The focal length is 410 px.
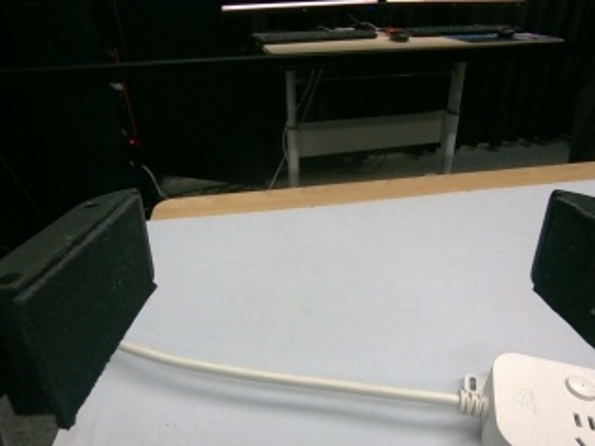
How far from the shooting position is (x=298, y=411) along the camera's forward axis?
9.81 inches

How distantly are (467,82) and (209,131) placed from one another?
1.60 metres

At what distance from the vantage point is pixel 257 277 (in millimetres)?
371

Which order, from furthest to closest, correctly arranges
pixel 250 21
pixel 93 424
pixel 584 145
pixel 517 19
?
pixel 517 19 → pixel 250 21 → pixel 584 145 → pixel 93 424

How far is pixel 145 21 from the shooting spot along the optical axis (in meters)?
1.82

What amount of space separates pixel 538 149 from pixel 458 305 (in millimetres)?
2760

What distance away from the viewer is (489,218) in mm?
451

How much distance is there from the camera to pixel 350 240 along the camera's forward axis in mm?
421

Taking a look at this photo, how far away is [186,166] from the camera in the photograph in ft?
7.10

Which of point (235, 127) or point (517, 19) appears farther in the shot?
point (517, 19)

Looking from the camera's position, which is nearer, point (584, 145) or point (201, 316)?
point (201, 316)

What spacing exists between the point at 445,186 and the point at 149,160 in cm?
190.6

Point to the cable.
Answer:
[290,380]

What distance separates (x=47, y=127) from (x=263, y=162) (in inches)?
39.45

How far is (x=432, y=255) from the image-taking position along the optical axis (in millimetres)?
392

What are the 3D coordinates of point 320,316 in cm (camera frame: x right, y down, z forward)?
(1.9, 7.5, 32.3)

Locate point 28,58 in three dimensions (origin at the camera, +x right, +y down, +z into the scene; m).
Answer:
(-0.757, -0.464, 1.159)

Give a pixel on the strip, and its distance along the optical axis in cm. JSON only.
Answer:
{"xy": [588, 406], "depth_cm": 20.6}

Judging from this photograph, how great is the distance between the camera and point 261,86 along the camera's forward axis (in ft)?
6.48
